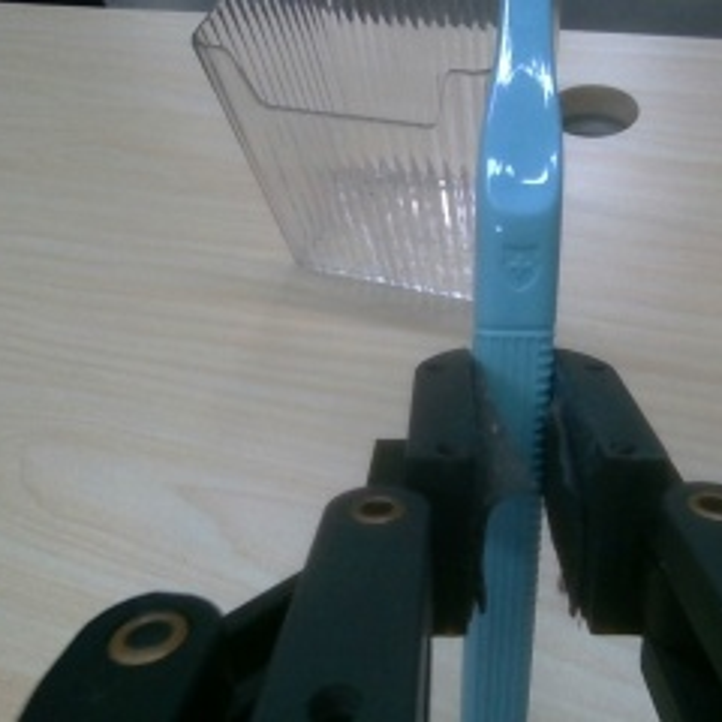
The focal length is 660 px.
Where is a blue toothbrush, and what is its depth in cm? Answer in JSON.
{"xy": [518, 160], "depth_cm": 8.7}
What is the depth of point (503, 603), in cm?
9.7
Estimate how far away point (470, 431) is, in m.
0.08
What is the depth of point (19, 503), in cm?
24.1
